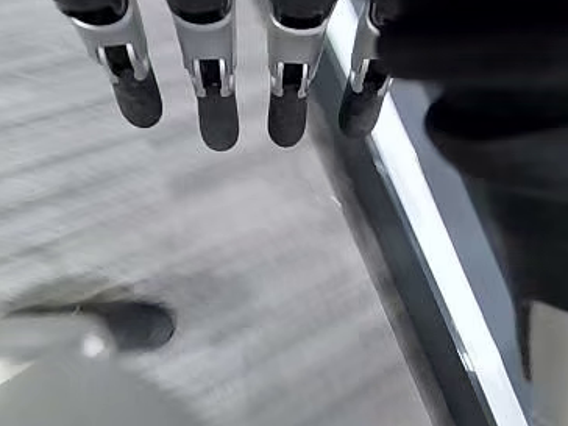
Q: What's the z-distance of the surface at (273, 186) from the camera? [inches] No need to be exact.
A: roughly 25 in
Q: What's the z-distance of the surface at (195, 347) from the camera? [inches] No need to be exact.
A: roughly 22 in
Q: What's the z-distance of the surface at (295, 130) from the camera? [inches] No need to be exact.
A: roughly 7 in
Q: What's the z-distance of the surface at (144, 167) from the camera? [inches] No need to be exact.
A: roughly 23 in
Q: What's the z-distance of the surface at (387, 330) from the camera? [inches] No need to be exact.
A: roughly 26 in
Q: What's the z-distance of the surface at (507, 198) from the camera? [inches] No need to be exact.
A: roughly 3 in
